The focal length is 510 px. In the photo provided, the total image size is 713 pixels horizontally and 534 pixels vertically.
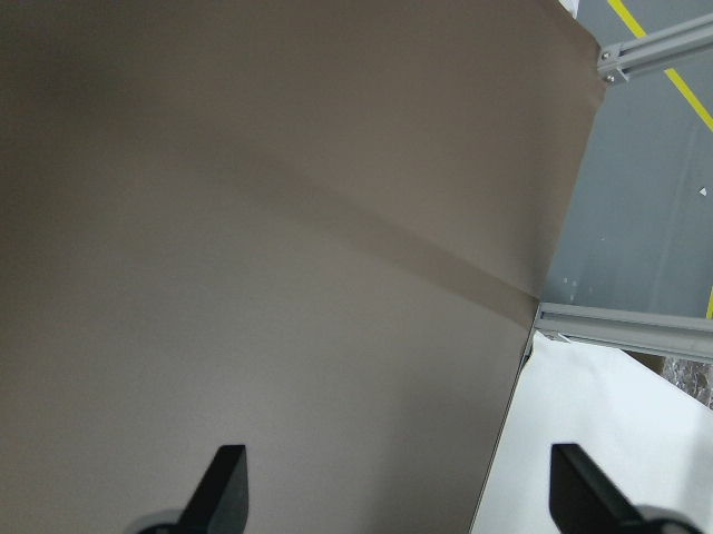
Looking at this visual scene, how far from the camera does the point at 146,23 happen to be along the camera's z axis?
32.2 centimetres

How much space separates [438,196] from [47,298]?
0.297 m

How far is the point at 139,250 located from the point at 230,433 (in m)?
0.134

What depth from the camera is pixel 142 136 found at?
0.319 meters

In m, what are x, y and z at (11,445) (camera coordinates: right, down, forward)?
(-0.191, 0.100, 0.283)

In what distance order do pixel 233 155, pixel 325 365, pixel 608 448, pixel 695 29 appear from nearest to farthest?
1. pixel 233 155
2. pixel 325 365
3. pixel 695 29
4. pixel 608 448

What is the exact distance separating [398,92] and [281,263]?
0.174 m

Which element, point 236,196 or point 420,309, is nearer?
point 236,196

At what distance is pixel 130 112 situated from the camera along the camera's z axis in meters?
0.316

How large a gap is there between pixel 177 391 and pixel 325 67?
254mm

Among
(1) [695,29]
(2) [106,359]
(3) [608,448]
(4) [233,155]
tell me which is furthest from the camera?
(3) [608,448]

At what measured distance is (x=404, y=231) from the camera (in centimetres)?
42.2

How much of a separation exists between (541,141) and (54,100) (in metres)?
0.415

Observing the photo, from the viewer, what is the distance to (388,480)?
1.349 ft

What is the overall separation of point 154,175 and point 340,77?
0.525ft

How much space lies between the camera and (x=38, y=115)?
0.291 meters

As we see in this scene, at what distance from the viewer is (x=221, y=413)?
343 millimetres

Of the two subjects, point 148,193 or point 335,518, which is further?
point 335,518

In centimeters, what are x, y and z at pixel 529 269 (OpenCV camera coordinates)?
(16.5, 0.4, 49.5)

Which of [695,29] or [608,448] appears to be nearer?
[695,29]

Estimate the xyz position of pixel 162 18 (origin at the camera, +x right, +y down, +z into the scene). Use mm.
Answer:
(-124, -157, 327)

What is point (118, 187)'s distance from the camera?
1.024 feet

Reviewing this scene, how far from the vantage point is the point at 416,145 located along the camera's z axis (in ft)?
1.408
